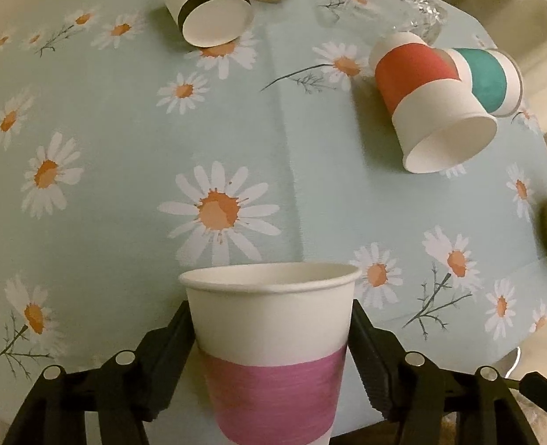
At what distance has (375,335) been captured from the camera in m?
0.09

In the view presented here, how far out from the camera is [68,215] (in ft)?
0.46

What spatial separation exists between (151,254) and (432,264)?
0.598 feet

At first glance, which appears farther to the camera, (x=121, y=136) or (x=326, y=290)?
(x=121, y=136)

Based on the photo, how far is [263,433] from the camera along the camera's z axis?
8.0 centimetres

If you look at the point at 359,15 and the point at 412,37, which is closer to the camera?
the point at 412,37

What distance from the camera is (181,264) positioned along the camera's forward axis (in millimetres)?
145

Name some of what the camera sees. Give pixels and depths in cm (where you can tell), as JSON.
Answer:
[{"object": "teal-banded cup", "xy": [488, 78]}, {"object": "daisy tablecloth", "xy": [116, 126], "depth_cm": 15.6}, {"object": "red-banded cup", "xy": [429, 104], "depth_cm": 12.8}, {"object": "pink band", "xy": [272, 406]}]

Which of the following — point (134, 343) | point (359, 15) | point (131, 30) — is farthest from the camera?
point (359, 15)

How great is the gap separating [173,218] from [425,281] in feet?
0.55

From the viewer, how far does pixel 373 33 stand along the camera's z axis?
0.21 m

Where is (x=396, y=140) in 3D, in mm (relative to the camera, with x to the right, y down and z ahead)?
(91, -62, 182)

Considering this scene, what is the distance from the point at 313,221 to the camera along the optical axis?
16.0cm

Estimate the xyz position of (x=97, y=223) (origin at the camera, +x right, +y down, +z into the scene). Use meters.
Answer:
(-0.108, -0.001, 0.142)

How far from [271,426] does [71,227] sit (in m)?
0.16

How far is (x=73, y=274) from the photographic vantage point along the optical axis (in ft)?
0.44

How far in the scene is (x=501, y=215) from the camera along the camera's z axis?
0.19 metres

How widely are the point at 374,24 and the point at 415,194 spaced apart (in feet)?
0.63
